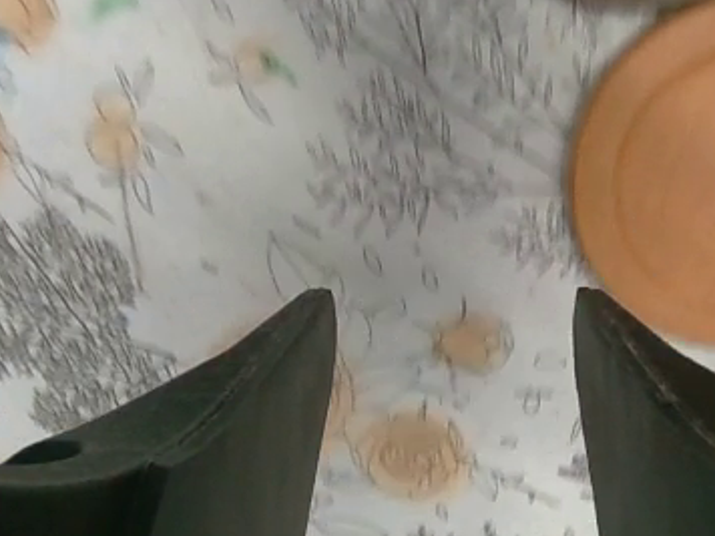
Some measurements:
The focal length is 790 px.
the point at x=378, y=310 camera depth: 21.1 cm
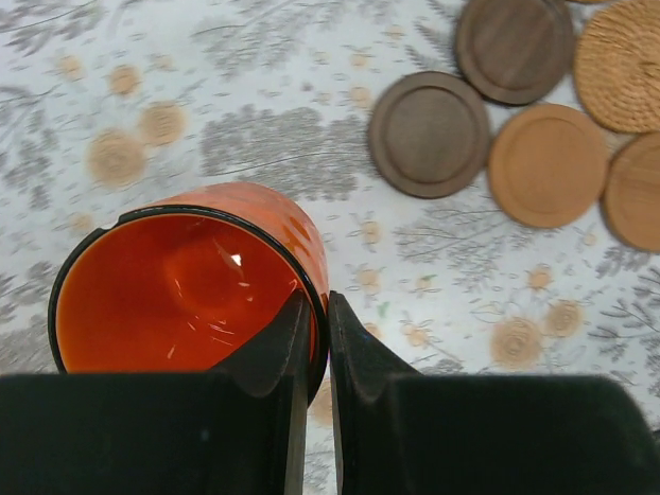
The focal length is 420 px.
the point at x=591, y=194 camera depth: 30.9 cm
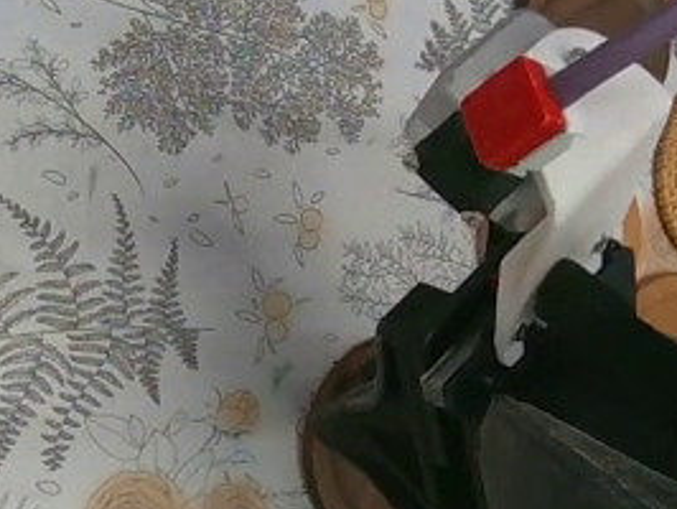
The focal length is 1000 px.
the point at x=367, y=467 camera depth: 35.7 cm
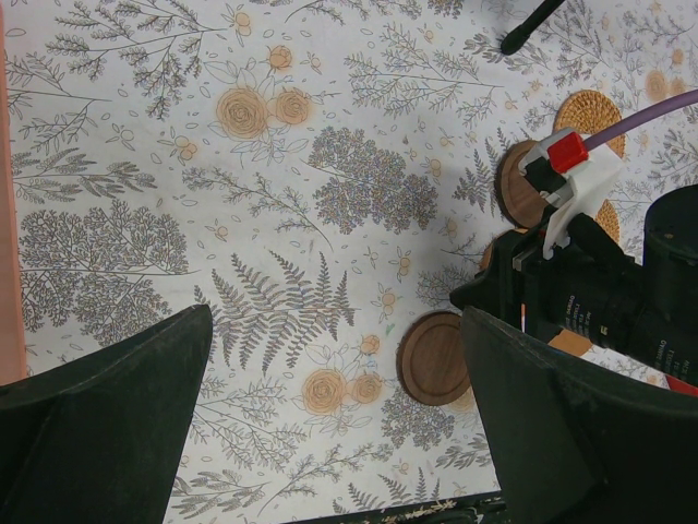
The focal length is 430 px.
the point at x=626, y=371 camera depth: 51.4 cm
